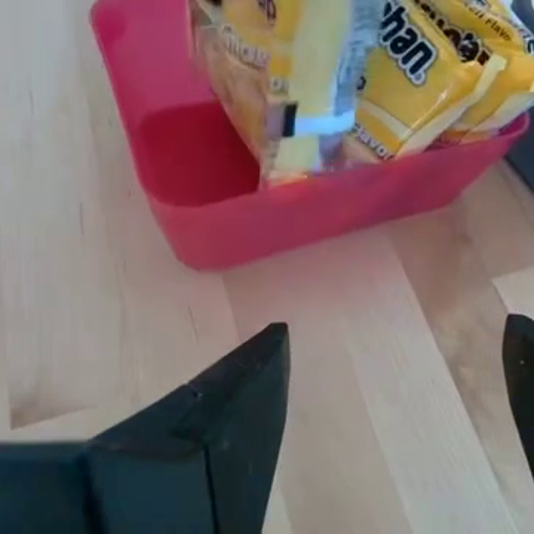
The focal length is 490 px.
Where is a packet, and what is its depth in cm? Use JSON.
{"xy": [423, 83], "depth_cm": 18.7}
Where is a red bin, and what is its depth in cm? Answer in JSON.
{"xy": [229, 221], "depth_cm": 19.3}
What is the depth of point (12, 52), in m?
0.274
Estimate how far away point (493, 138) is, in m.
0.214
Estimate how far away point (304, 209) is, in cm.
20.9
